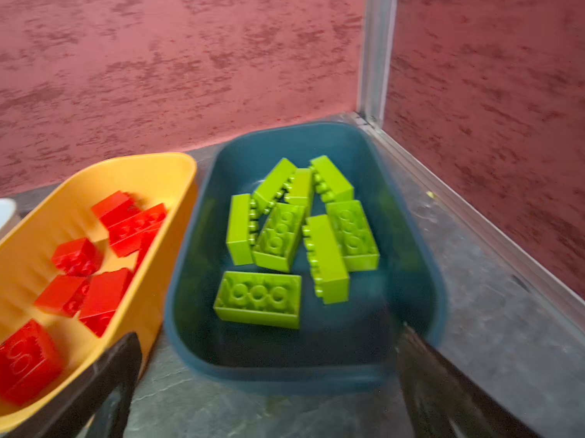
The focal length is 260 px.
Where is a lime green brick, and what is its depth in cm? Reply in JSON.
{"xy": [257, 298], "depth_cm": 20.9}
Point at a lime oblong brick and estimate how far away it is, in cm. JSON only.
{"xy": [355, 237], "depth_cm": 22.7}
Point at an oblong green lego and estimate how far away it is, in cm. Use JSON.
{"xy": [242, 221], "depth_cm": 25.2}
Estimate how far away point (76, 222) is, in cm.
30.4
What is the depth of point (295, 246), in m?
0.243
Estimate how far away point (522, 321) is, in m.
0.180
